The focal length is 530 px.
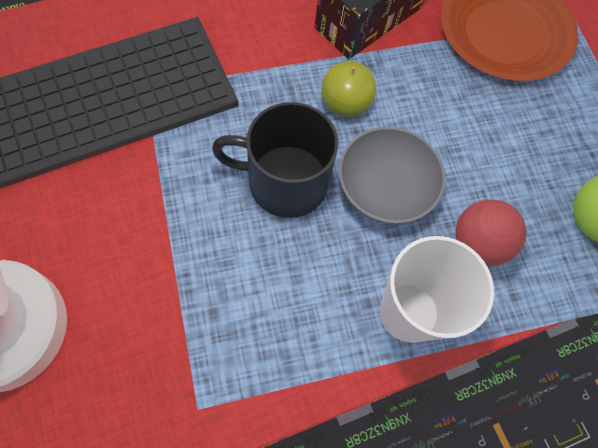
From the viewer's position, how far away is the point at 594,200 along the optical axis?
21.04 inches

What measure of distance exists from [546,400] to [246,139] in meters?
1.14

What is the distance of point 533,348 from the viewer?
134.6cm

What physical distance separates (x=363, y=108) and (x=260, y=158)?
125 millimetres

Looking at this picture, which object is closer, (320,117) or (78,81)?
(320,117)

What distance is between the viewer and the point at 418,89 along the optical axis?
25.06 inches

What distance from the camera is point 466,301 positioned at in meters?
0.48

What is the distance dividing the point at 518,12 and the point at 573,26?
0.07 m

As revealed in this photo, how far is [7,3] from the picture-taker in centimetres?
164.2

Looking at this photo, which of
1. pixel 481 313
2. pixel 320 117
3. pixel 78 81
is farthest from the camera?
pixel 78 81

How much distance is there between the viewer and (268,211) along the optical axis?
1.853ft

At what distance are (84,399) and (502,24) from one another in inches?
25.15

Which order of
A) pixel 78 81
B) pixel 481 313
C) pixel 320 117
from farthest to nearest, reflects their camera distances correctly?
pixel 78 81 > pixel 320 117 > pixel 481 313

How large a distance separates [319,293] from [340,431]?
82.5 centimetres

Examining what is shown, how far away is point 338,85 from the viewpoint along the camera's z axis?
570mm

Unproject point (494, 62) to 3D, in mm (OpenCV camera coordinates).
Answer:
(237, -196, 651)

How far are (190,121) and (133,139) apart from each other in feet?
0.21

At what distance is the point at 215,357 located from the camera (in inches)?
20.12

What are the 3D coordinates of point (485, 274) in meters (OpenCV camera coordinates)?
(0.154, 0.042, 0.445)

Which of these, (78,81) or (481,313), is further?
(78,81)

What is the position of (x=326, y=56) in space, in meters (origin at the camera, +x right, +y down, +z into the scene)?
(0.033, -0.203, 0.647)

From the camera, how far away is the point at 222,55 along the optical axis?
0.64 m
